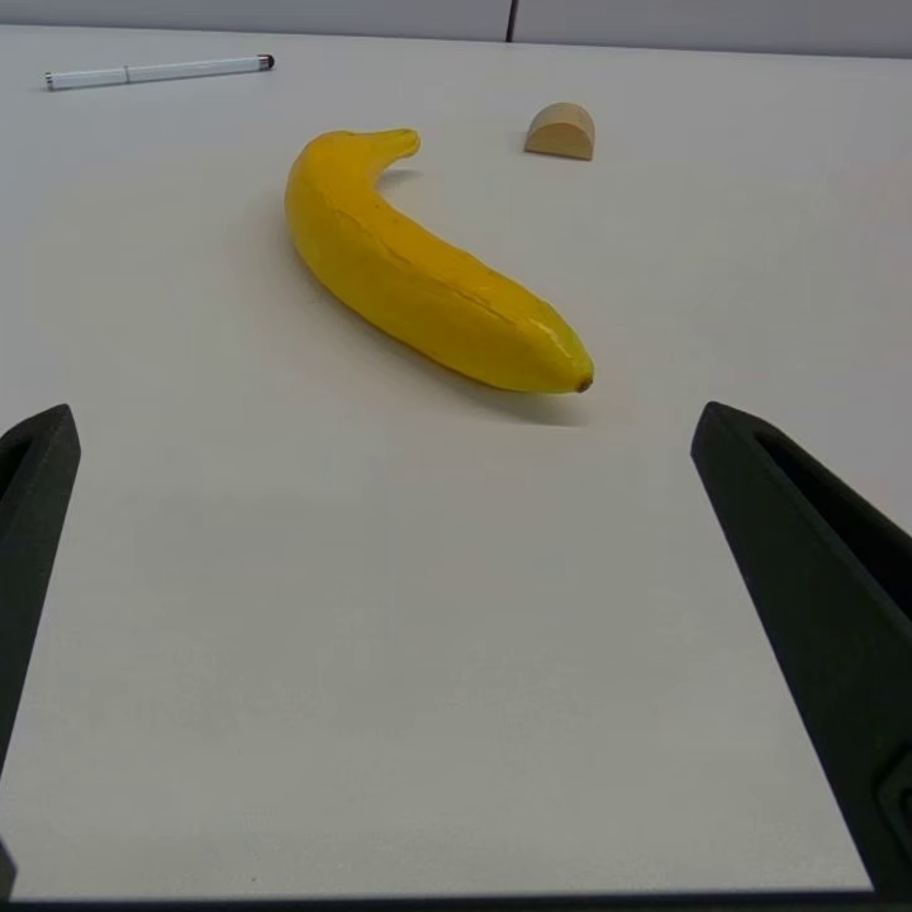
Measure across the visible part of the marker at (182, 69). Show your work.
True size ≈ 14.0 cm
Edge pixels: (46, 82), (273, 62)
Size in the image = √((273 − 46)² + (82 − 62)²) = 228 px
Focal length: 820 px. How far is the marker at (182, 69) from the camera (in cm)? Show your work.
Depth = focal length × true size / size in the image = 820 × 14.0 / 228 = 50.4 cm
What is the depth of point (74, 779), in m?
0.178
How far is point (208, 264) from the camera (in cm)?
34.1
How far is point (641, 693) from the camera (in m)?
0.197
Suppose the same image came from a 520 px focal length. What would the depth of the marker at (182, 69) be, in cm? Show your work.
Depth = focal length × true size / size in the image = 520 × 14.0 / 228 = 31.9 cm
